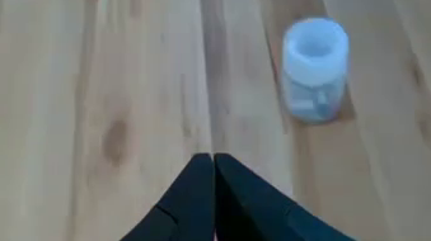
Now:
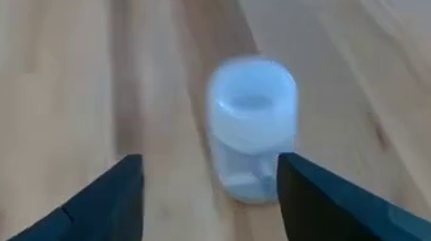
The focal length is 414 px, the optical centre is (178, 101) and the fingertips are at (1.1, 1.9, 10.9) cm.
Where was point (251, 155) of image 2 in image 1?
[311, 88]
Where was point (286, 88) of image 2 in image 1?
[341, 42]
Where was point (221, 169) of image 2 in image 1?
[288, 96]
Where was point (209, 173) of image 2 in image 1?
[278, 95]
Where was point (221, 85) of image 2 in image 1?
[293, 39]
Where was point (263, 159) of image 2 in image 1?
[321, 91]
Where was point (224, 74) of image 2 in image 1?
[296, 30]
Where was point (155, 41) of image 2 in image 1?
out of view
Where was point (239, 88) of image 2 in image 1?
[306, 41]
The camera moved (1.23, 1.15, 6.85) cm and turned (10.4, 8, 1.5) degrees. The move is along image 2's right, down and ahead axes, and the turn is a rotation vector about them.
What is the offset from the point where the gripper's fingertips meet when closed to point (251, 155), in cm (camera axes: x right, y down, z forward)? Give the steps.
In image 1: (311, 88)
Lens distortion: small
Corrected for the turn = (311, 88) rotated by (-10.4, -8, -1.5) degrees = (251, 160)
Disparity in y = 160 - 155 = 5 px, too small to triangulate
Depth ≈ 15.1 cm
Right of the camera = (x - centre x) · depth / focal length = (251 - 178) · 15.1 / 414 = 2.7 cm
Down from the camera = (y - centre y) · depth / focal length = (155 - 101) · 15.1 / 414 = 2.0 cm
Offset = (right, down, depth) - fingertips = (2.7, 2.0, 15.1) - (1.1, 1.9, 10.9) = (1.6, 0.1, 4.2) cm
If I closed now, would that point be between the fingertips? no
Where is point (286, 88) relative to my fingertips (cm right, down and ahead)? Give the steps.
In image 1: (341, 42)
Lens distortion: small
Corrected for the turn = (341, 42) rotated by (-10.4, -8, -1.5) degrees = (275, 115)
Disparity in y = 115 - 88 = 27 px
Pixels from centre = 115 - 101 = 14 px
Depth = (focal length · move down - pixels from centre · move ahead) / disparity = (414 · 1.15 - 14 · 6.85) / 27 = (476.1 - 95.9) / 27 = 380.2 / 27 = 14.1 cm
Right of the camera = (x - centre x) · depth / focal length = (286 - 178) · 14.1 / 414 = 3.7 cm
Down from the camera = (y - centre y) · depth / focal length = (88 - 101) · 14.1 / 414 = -0.4 cm
Offset = (right, down, depth) - fingertips = (3.7, -0.4, 14.1) - (1.1, 1.9, 10.9) = (2.6, -2.3, 3.2) cm
If I closed now, would that point be between the fingertips? no
